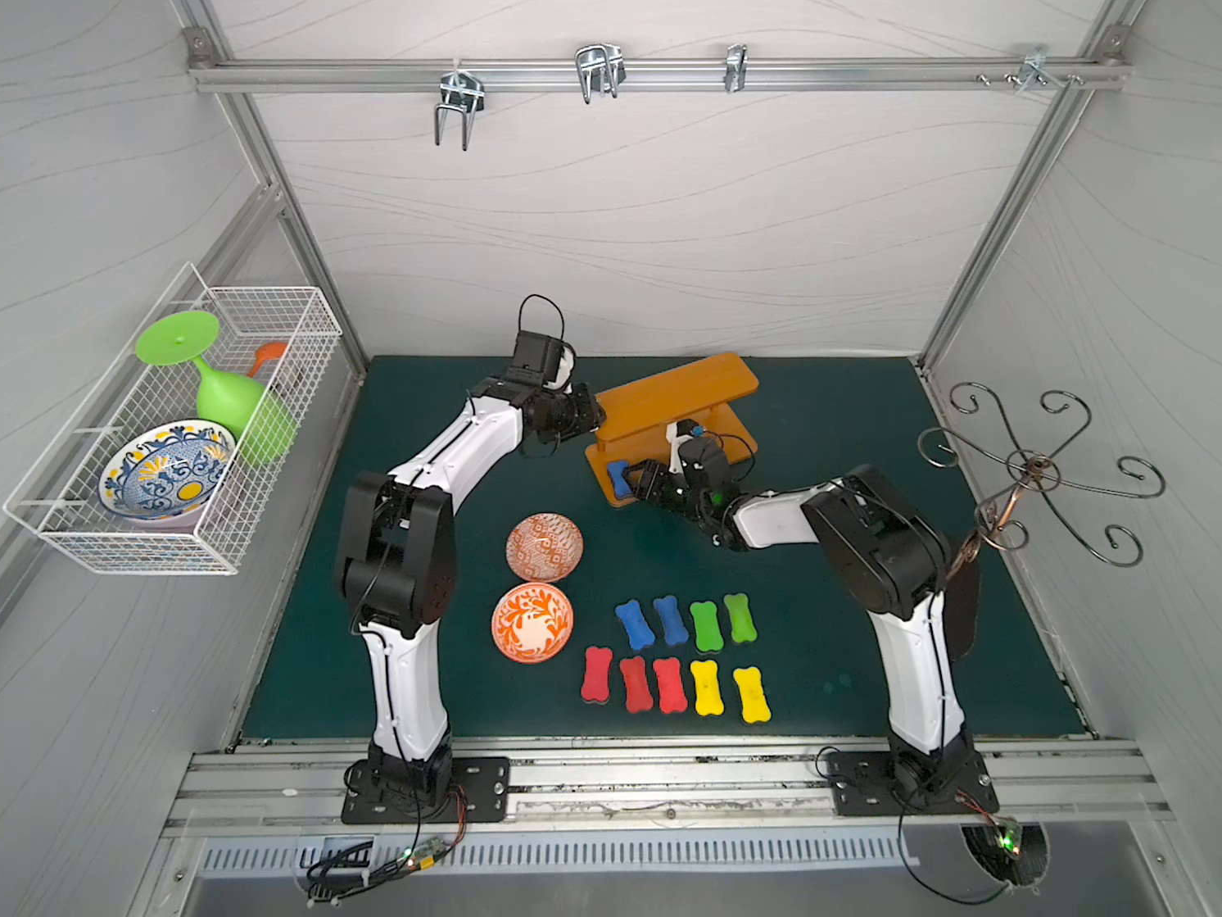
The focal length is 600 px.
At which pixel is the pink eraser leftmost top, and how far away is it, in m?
(596, 686), 0.822 m
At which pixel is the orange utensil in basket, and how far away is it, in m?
(264, 352), 0.788 m
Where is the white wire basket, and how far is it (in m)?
(172, 466), 0.640 m
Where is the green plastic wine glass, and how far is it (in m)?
(241, 410), 0.642 m
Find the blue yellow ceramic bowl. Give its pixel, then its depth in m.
(169, 472), 0.639 m
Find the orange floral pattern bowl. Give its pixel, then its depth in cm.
(532, 623), 87.9 cm
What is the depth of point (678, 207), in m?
1.01
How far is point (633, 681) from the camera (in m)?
0.82
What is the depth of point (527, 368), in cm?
77.4
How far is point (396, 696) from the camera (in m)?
0.59
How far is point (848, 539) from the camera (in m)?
0.57
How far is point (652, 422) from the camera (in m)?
0.96
